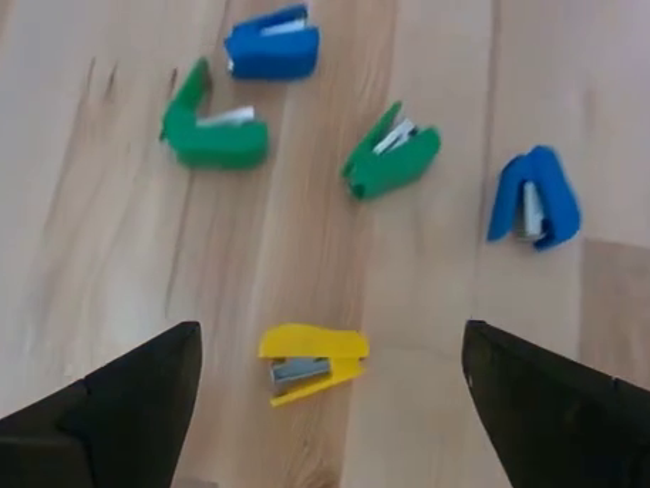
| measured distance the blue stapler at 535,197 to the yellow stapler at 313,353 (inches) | 4 |
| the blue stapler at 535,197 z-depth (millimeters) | 179 |
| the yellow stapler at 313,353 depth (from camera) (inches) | 6 |
